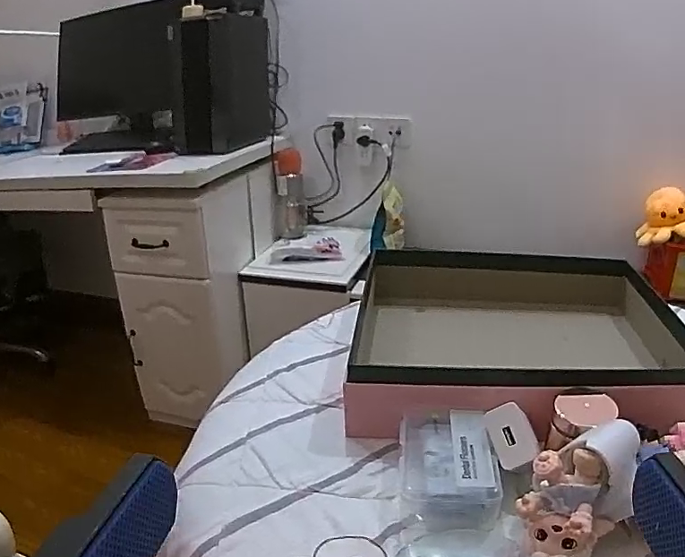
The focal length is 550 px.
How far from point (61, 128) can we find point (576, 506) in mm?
2142

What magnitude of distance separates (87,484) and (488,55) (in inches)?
62.35

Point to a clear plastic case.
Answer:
(449, 471)

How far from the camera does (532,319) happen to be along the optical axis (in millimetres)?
543

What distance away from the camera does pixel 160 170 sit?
4.109 ft

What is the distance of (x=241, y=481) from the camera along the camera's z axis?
339 mm

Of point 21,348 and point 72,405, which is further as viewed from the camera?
point 21,348

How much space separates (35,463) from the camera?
1.33 m

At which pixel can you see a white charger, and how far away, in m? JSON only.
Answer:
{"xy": [509, 437], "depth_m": 0.319}

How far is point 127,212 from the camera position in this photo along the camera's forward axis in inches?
50.20

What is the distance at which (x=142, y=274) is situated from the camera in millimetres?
1333

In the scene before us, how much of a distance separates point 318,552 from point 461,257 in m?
0.37

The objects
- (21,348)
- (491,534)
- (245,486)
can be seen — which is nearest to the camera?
(491,534)

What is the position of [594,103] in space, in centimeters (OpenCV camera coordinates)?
(68.6, -49.5, 136.3)

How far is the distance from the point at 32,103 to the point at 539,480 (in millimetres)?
2278

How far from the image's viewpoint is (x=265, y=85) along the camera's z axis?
1527 millimetres

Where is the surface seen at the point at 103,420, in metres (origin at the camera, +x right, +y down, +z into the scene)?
(-0.734, 0.420, 1.528)

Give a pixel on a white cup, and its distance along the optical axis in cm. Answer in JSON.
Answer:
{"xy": [611, 453], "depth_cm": 25.0}

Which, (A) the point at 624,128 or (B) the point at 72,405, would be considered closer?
(A) the point at 624,128

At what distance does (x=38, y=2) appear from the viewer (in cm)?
177.2
